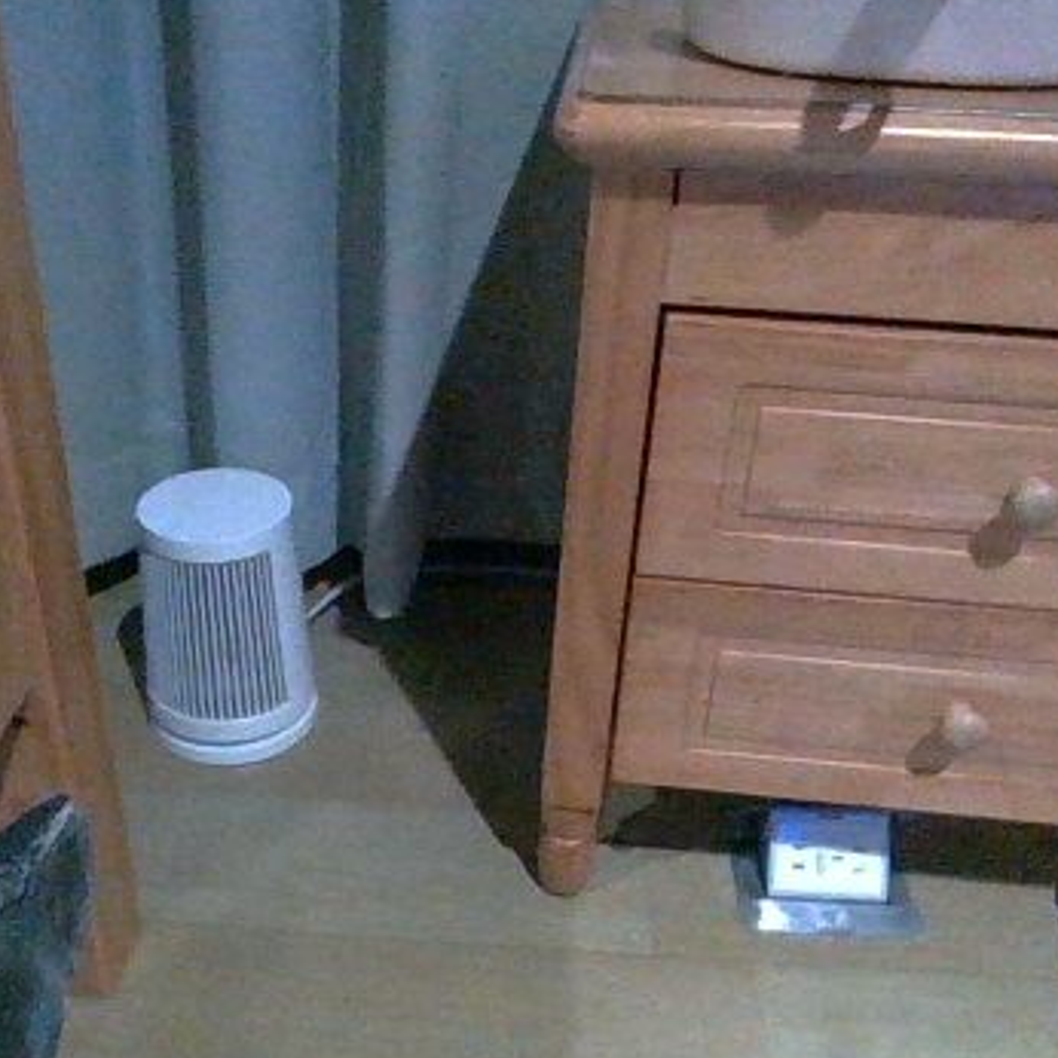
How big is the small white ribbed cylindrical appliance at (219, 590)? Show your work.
True size: about 22.6 cm
Endpoints: (204, 468), (241, 763)
Apparent size = sqrt((241 - 204)^2 + (763 - 468)^2) = 297 px
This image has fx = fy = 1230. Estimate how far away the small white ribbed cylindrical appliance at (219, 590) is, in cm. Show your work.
Distance from the camera = focal length * true size / apparent size = 1230 * 22.6 / 297 = 93.6 cm
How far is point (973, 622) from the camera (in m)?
0.66
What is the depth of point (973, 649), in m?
0.67
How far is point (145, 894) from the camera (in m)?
0.81
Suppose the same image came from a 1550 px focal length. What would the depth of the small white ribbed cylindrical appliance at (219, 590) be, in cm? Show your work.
Distance from the camera = focal length * true size / apparent size = 1550 * 22.6 / 297 = 117.9 cm
